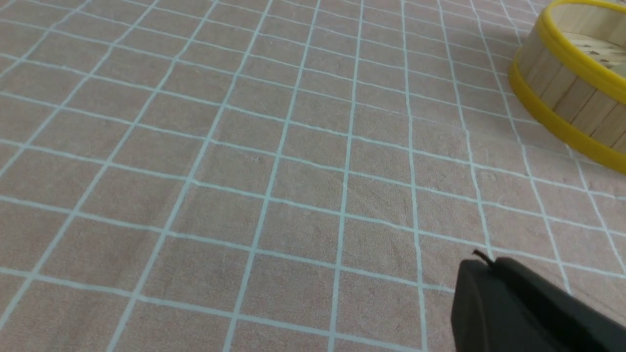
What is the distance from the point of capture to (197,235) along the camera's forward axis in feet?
0.804

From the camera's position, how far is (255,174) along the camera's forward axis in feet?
0.942

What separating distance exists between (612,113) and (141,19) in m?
0.401

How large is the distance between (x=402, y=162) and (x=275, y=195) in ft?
0.349

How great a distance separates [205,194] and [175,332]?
3.42 inches

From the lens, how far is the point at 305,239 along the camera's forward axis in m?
0.260

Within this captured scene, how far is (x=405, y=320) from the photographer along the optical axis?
0.777 feet

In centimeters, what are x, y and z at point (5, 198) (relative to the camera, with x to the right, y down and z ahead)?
(-16.4, 0.9, 23.4)

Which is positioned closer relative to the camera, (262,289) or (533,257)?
(262,289)

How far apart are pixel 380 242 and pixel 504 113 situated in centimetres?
22.3

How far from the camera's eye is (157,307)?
212 mm

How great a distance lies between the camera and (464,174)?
337 millimetres

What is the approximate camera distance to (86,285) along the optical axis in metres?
0.212

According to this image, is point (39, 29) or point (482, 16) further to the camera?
point (482, 16)

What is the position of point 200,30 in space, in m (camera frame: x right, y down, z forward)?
(-0.103, -0.136, 0.396)

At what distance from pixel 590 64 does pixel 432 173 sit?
164 millimetres

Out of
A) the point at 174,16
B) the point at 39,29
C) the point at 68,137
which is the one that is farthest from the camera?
the point at 174,16

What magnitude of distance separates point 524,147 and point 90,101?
13.50 inches

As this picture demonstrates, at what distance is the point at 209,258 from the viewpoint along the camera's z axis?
0.237 meters

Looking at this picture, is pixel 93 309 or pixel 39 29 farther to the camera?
pixel 39 29

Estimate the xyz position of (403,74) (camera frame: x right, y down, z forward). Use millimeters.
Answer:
(83, -103, 423)

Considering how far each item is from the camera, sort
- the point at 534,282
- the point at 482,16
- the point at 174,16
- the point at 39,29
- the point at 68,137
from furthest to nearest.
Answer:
the point at 482,16 > the point at 174,16 > the point at 39,29 > the point at 68,137 > the point at 534,282

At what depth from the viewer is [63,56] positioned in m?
0.326
